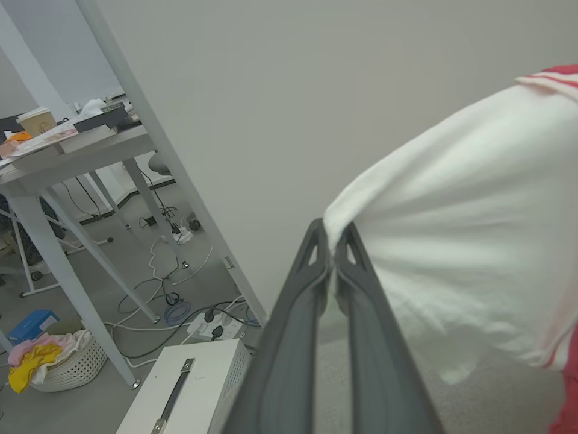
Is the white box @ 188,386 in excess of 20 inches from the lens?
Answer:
yes
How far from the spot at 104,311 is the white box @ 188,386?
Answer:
I'd say 38.8 inches.
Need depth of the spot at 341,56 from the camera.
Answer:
17.7 inches.
